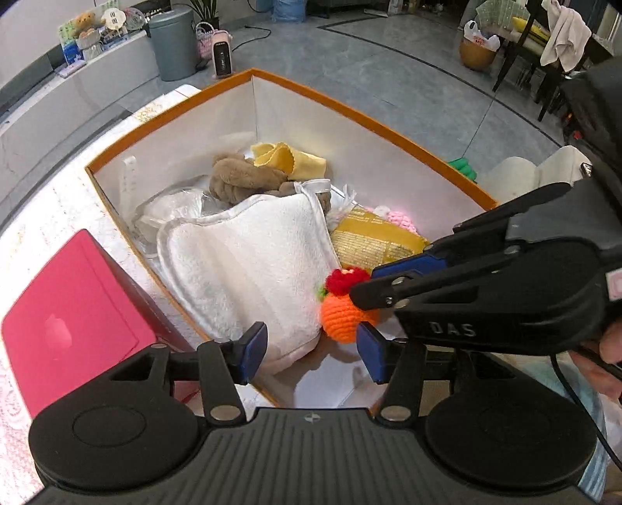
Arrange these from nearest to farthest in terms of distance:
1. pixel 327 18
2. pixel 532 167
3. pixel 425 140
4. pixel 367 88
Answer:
pixel 532 167
pixel 425 140
pixel 367 88
pixel 327 18

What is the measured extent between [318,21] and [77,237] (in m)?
2.495

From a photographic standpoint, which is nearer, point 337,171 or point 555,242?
point 555,242

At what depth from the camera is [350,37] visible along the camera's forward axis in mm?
1573

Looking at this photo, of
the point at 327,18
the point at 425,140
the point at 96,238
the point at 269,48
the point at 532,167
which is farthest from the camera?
the point at 327,18

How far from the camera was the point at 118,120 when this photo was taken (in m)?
1.043

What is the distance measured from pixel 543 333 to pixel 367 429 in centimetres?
5.0

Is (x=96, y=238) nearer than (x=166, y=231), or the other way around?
(x=166, y=231)

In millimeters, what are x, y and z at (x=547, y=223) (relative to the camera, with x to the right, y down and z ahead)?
(90, -14, 83)

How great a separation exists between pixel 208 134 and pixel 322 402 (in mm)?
293

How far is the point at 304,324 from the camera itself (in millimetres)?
183

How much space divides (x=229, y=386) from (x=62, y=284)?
13.9 cm

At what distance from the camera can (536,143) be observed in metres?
1.149

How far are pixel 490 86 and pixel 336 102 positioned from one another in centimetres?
194.1

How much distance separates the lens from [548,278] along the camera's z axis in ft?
0.199

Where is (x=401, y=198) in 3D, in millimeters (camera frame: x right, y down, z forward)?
(88, -59, 270)

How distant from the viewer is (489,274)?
8.4cm

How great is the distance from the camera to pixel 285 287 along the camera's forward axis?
0.183 meters

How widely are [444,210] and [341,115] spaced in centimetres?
12.9

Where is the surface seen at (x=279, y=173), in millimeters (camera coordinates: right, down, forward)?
(-26, -70, 228)

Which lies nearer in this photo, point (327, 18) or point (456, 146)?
point (456, 146)

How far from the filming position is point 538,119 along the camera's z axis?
1.299 m

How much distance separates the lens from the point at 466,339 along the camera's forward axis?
78 mm
